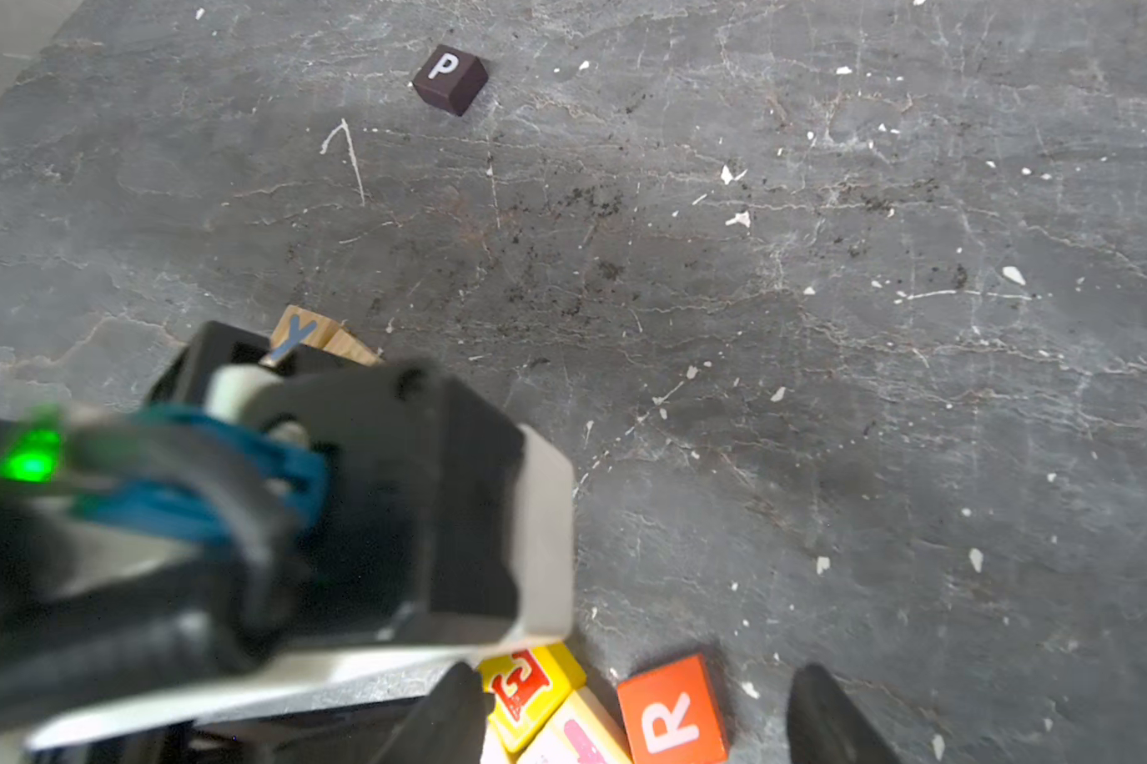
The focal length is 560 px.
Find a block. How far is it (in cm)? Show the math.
Location: (668, 702)
Edges: (626, 733), (716, 708)
Span in pixels = √((716 − 626)² + (733 − 708)²) = 93 px
Physical span ≈ 3.1 cm
Depth = focal length × physical span / span in pixels = 560 × 3.1 / 93 = 18.7 cm
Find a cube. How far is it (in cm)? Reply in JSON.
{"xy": [530, 681], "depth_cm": 19.3}
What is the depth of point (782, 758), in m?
0.18
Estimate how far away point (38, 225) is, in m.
0.38
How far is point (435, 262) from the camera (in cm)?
28.8
